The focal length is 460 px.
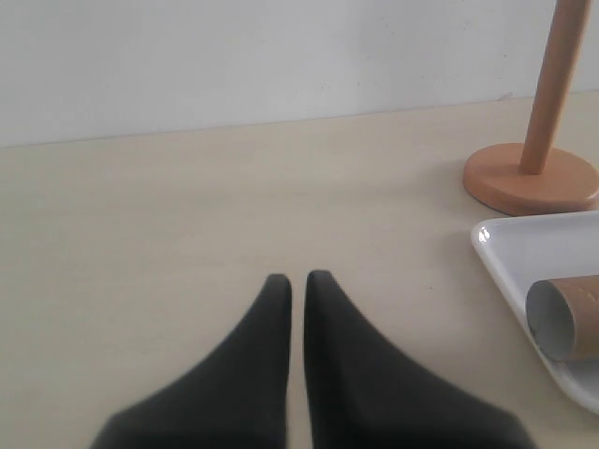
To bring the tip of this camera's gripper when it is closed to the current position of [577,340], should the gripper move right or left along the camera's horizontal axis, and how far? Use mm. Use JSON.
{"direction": "right", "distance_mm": 157}

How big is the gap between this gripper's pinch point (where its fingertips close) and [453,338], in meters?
0.243

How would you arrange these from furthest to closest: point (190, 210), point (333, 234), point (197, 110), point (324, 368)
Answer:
point (197, 110), point (190, 210), point (333, 234), point (324, 368)

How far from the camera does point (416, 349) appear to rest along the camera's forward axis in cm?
32.2

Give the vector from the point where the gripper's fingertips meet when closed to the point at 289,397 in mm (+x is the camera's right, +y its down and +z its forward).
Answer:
(-7, 94, 182)

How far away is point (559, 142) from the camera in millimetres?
563

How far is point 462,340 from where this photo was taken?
326 mm

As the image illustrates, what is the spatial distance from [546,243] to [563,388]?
152mm

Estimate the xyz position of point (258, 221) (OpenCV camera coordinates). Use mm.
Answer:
(-40, 18, 469)

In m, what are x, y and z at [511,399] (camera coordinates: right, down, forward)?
(0.131, 0.120, 0.286)

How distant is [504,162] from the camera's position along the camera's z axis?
1.631 ft

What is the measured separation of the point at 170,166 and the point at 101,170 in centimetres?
8.8

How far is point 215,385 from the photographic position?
65mm

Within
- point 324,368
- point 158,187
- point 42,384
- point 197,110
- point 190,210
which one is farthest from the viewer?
point 197,110

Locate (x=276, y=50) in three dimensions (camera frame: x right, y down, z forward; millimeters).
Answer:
(-29, -208, 625)

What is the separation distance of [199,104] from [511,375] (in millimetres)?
517

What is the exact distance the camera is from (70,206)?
1.707 feet

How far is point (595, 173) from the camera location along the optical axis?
467 millimetres

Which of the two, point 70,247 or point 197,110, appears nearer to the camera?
point 70,247

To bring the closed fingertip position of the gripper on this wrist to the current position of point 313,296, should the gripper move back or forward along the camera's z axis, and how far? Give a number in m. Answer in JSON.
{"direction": "back", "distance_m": 0.018}

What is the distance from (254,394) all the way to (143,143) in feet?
2.096

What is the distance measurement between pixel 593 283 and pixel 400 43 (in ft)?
1.482

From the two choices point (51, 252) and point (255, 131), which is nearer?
point (51, 252)

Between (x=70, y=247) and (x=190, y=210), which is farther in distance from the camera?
(x=190, y=210)

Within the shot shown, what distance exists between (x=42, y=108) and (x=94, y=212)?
23.3cm

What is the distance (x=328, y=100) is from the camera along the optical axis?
0.671 m

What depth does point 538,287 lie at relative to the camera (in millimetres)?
295
